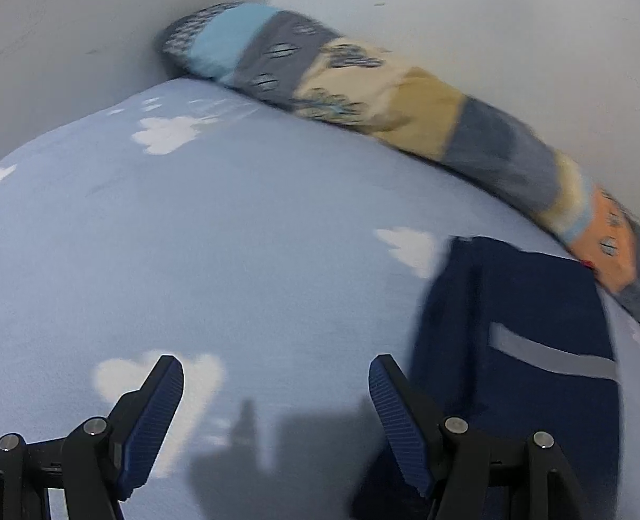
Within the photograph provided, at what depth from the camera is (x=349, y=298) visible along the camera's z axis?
273mm

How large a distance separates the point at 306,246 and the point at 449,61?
84.8 cm

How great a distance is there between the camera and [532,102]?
0.750m

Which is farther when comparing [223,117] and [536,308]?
[223,117]

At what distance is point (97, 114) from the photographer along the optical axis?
40.9cm

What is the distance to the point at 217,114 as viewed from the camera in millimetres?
476

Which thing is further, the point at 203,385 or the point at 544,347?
the point at 544,347

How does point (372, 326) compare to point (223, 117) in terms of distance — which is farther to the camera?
point (223, 117)

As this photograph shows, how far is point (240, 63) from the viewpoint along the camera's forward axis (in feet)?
1.641

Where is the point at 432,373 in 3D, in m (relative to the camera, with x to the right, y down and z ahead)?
(0.081, 0.078, 0.210)

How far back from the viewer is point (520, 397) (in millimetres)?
217

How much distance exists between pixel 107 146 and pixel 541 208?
67.0 cm

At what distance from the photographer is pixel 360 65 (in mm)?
487

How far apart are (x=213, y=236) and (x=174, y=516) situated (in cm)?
22.8

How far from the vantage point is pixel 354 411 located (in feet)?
0.664

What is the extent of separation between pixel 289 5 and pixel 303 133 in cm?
70.1

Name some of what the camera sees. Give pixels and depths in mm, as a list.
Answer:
- bare blue bed sheet (213, 257): 266 mm
- patchwork bolster (424, 109): 473 mm

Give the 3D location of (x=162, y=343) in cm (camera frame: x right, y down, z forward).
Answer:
(-10.6, 5.7, 20.0)
